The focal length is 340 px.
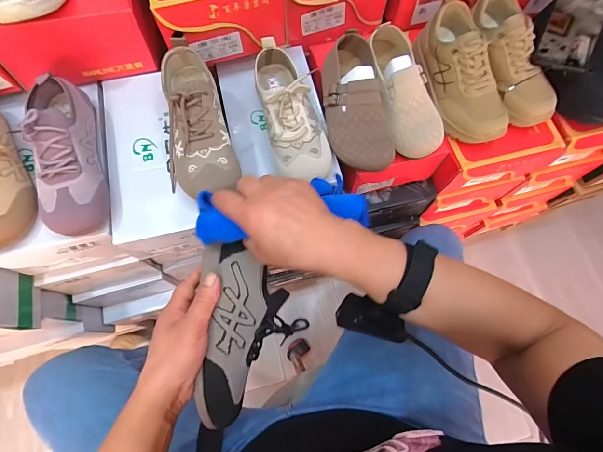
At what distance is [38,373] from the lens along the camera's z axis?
49.3 cm

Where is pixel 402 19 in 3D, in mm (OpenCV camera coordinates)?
(179, -368, 597)

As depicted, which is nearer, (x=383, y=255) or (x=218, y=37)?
(x=383, y=255)

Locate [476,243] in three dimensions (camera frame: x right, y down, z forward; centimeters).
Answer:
(55.7, 5.6, 106.6)

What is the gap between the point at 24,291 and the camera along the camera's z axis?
1.641 feet

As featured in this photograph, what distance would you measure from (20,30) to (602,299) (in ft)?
4.873

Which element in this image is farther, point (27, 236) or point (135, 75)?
point (135, 75)

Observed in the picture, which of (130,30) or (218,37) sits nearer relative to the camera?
(130,30)

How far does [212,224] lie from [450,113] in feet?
1.450

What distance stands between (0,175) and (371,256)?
0.469 metres

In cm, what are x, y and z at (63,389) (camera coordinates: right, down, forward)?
(-33.8, 23.2, 47.7)

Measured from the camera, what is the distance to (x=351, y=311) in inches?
12.82

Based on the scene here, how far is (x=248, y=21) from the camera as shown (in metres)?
0.495

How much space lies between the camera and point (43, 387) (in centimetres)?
47.5

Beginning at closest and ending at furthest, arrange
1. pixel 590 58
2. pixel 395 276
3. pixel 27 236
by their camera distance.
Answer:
pixel 395 276, pixel 27 236, pixel 590 58

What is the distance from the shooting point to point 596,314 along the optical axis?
3.320 feet

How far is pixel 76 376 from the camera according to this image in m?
0.489

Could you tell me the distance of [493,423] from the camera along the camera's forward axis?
0.409 meters

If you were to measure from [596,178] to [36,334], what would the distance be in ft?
3.951

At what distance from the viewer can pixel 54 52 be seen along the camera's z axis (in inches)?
18.19

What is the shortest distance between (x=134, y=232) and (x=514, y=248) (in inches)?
42.82

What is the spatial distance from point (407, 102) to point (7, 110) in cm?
58.4

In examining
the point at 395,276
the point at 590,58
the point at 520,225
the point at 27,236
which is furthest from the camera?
the point at 520,225
